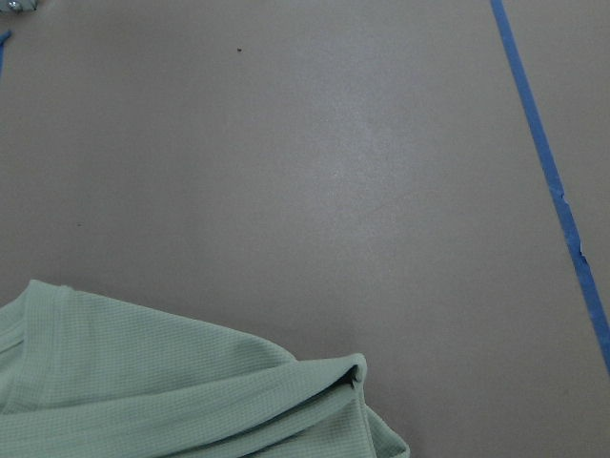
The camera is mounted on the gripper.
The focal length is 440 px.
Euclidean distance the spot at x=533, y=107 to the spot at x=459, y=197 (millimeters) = 100
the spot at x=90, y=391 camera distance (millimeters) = 250
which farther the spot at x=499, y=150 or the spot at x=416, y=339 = spot at x=499, y=150
